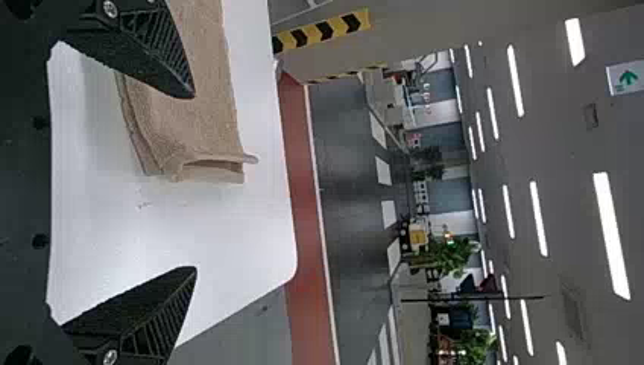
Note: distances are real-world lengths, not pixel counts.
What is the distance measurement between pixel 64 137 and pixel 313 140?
3045 mm

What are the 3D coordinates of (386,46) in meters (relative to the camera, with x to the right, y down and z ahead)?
(0.457, -1.034, 2.525)

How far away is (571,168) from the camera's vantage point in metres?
4.102

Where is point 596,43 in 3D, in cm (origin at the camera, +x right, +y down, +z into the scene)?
(257.8, -131.9, 313.3)

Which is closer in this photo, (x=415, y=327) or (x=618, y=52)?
(x=618, y=52)

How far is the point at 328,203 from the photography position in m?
3.473

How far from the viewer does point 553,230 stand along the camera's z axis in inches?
197.98

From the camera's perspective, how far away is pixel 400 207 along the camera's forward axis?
10013 mm

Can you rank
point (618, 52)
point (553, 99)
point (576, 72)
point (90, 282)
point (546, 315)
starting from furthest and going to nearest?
point (546, 315) → point (553, 99) → point (576, 72) → point (618, 52) → point (90, 282)

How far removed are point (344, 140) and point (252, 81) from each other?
3983mm

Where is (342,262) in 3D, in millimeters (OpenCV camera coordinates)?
(172, 901, 3664)

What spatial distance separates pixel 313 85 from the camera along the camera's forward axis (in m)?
3.510

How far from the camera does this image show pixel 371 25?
2.210 m

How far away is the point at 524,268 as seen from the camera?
708.5 cm

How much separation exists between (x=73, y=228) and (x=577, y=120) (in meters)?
4.697

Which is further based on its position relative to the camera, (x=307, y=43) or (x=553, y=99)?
(x=553, y=99)

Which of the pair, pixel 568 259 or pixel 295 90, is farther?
pixel 568 259

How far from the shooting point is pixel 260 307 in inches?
76.22

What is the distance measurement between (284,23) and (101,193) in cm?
231.6

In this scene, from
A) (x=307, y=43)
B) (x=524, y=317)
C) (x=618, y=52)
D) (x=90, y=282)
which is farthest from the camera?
(x=524, y=317)

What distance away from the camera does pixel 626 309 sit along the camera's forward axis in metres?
3.276

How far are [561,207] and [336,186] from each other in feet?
10.866

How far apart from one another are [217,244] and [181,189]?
0.084m
